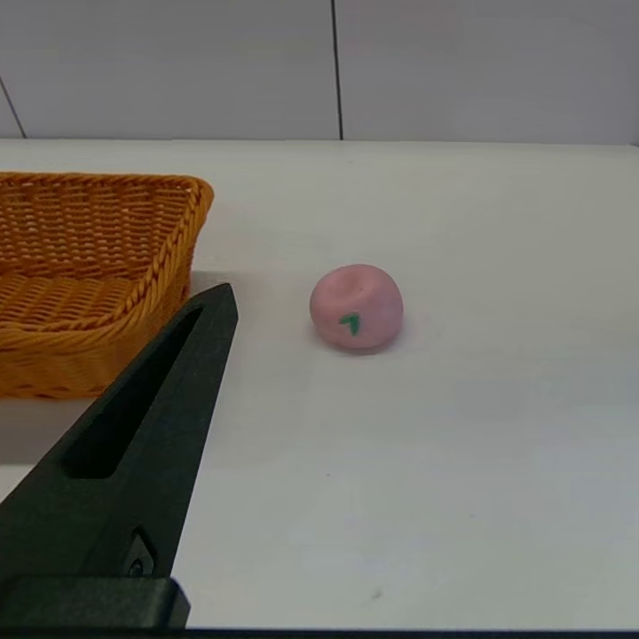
the small round pale-pink toy peach - width: 5.9 cm
the small round pale-pink toy peach z-depth: 35.1 cm
